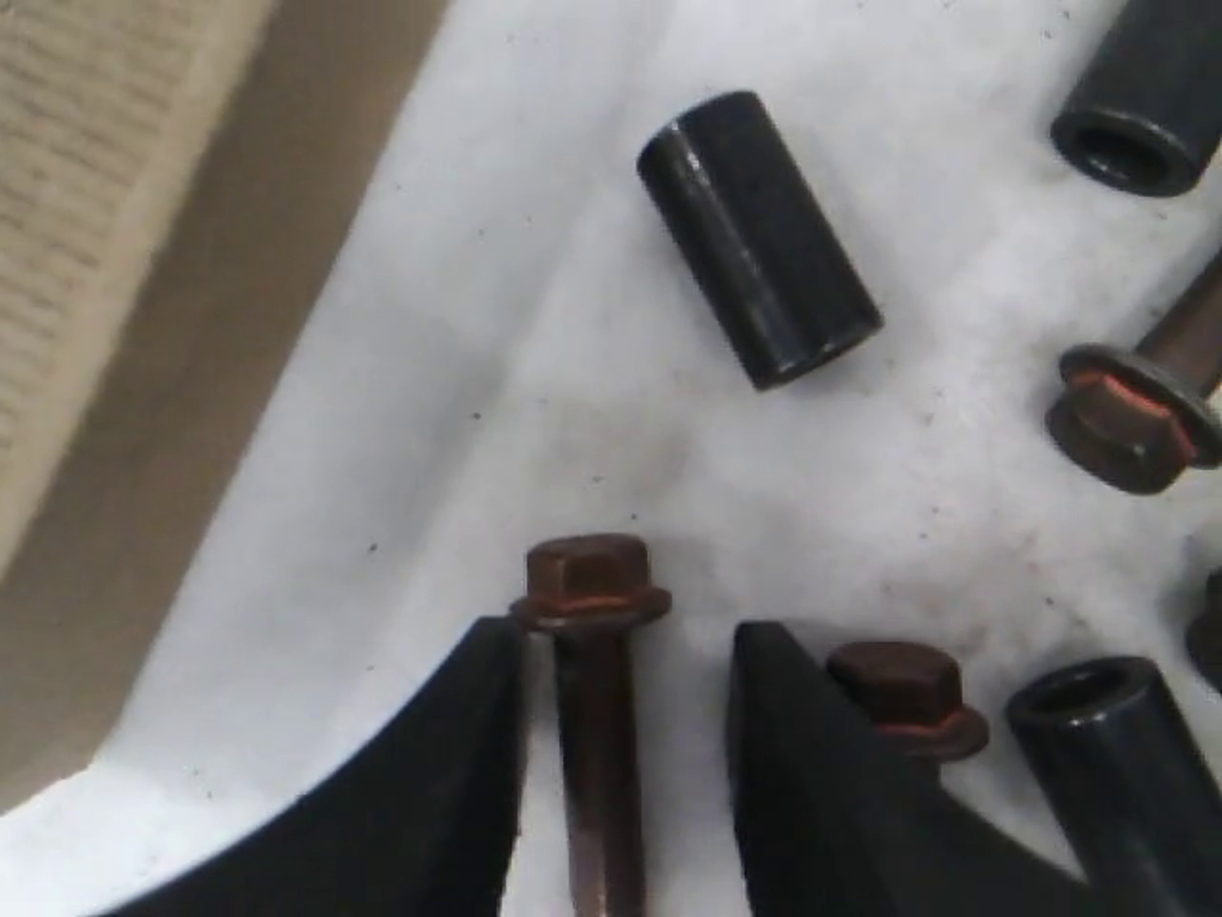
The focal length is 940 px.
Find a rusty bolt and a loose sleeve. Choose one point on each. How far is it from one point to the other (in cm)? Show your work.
Rusty bolt: pixel (598, 736), depth ≈ 11.3 cm
Loose sleeve: pixel (760, 239), depth ≈ 11.3 cm
Gap across the image ≈ 6.2 cm
Depth gap = 11.3 − 11.3 = 0.0 cm
Total distance = √(gap across the image² + depth gap²) = √(6.2² + 0.0²) = 6.2 cm
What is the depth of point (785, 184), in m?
0.113
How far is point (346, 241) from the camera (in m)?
0.135
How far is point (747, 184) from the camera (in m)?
0.113
